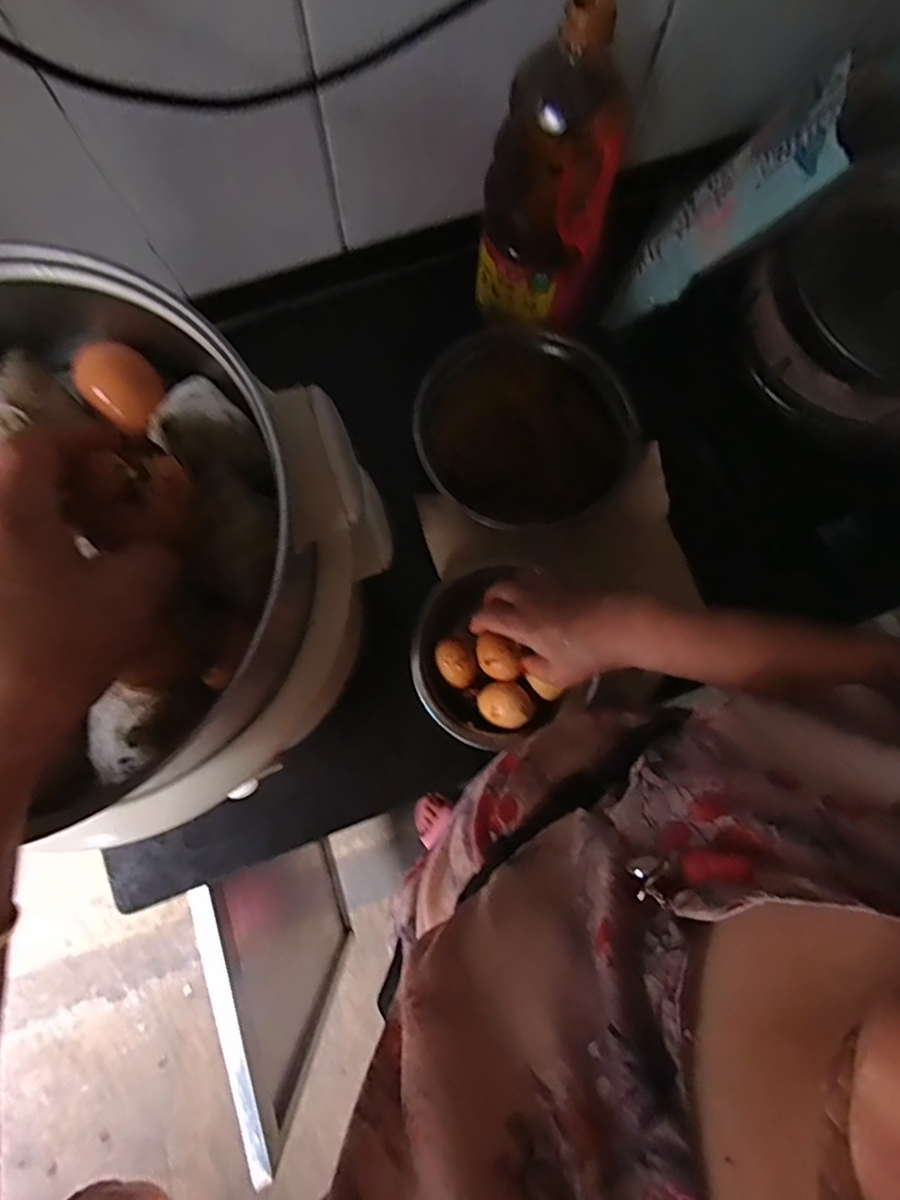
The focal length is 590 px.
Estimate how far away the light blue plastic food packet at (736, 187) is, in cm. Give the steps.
Edge pixels: (603, 320), (839, 117)
Actual size ≈ 28.0 cm
Size in pixels = √((839 - 603)² + (320 - 117)²) = 311 px
Depth = focal length × actual size / size in pixels = 590 × 28.0 / 311 = 53.1 cm
